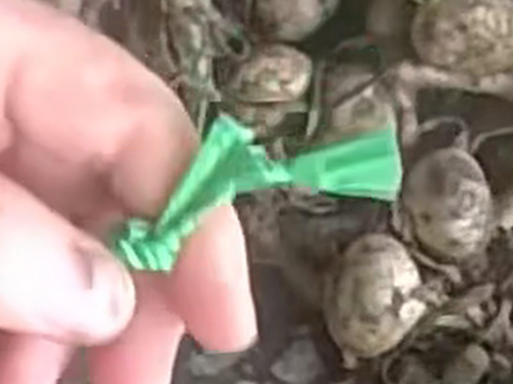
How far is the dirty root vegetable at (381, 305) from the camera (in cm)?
54.9
